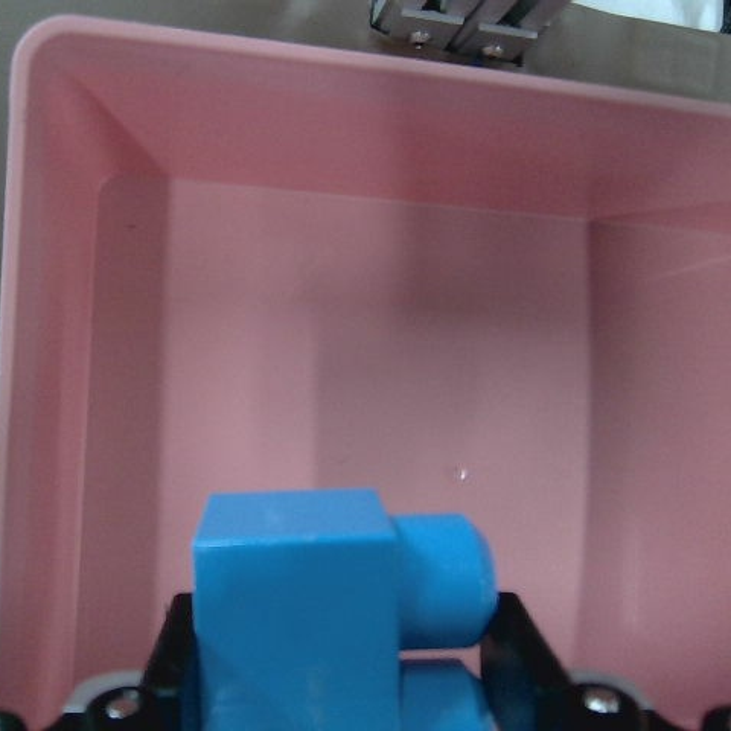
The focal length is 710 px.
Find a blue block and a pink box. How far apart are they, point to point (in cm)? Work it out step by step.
Blue block: pixel (296, 602), depth ~ 12.3 cm
Pink box: pixel (478, 293), depth ~ 30.3 cm
Difference across the image ~ 10.7 cm
Depth difference = 30.3 - 12.3 = 18.0 cm
Total distance = sqrt(difference across the image**2 + depth difference**2) = sqrt(10.7**2 + 18.0**2) = 20.9 cm
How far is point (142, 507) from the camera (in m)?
0.277
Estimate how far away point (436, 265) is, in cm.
30.0
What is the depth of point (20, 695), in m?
0.192
